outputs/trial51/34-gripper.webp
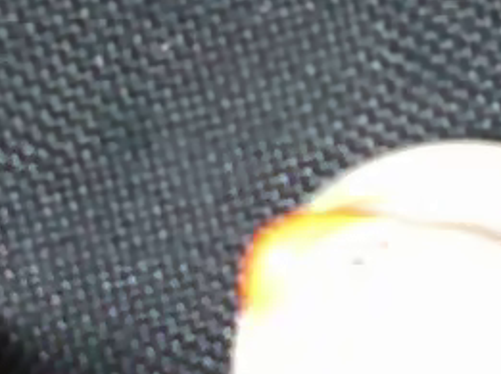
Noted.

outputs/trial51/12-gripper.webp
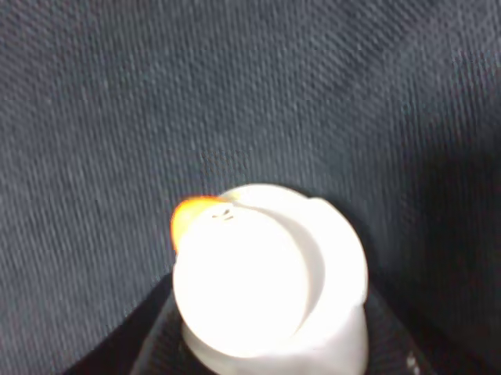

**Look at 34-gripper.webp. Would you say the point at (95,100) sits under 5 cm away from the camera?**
nope

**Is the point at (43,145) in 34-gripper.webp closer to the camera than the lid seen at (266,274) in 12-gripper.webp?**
nope

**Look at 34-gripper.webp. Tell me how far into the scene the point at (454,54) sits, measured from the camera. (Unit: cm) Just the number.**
11.6

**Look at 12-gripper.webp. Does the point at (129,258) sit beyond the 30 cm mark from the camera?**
nope

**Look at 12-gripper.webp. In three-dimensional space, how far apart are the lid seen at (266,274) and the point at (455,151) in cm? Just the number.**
6.0

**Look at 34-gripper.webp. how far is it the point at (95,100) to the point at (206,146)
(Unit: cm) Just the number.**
1.2

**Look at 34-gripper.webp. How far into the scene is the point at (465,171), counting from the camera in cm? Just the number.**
10.8

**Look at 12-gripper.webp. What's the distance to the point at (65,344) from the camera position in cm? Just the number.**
12.1

